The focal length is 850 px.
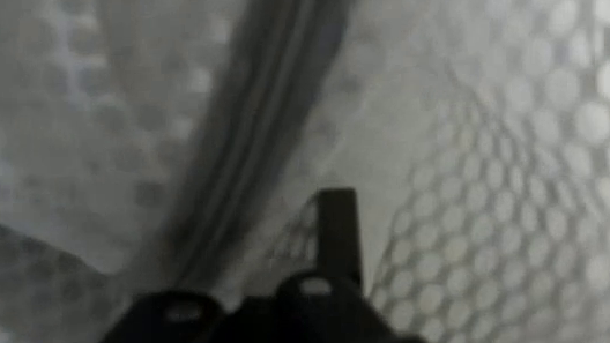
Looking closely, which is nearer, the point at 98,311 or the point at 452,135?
the point at 452,135

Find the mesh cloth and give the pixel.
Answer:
[532,87]

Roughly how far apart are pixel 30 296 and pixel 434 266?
0.256ft

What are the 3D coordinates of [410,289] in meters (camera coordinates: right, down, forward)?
(0.017, 0.019, 0.135)

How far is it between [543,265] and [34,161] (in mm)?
81

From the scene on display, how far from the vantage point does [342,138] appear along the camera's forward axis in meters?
0.133

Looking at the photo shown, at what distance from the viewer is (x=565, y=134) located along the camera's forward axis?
0.116 meters

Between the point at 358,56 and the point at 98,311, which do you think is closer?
the point at 358,56

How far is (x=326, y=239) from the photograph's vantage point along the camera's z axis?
0.460 feet

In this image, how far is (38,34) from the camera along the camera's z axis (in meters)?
0.134

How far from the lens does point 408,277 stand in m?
0.135

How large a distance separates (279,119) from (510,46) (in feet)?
0.121

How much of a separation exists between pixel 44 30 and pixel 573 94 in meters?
0.080

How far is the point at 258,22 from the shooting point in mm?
129

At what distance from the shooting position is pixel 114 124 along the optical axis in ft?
0.445

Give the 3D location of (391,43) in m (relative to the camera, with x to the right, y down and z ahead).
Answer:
(0.013, -0.019, 0.126)

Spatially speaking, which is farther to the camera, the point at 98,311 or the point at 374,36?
the point at 98,311

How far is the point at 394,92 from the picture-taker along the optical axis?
0.426 ft
